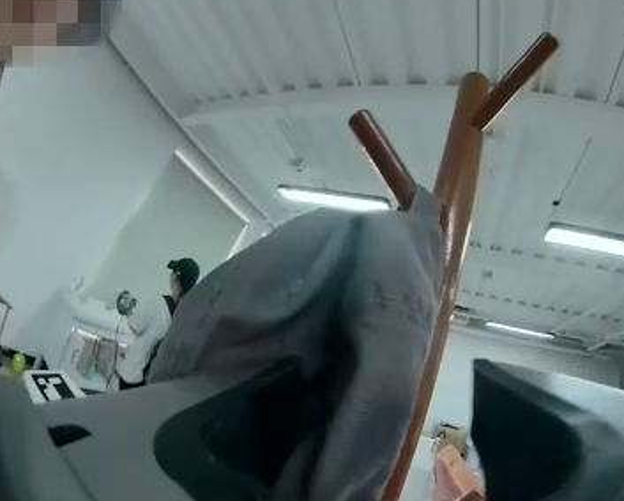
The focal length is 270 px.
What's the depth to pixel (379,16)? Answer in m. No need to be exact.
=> 1.1
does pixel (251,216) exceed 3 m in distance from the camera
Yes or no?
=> yes
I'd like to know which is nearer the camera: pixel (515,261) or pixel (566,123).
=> pixel (566,123)
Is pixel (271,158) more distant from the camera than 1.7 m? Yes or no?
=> yes
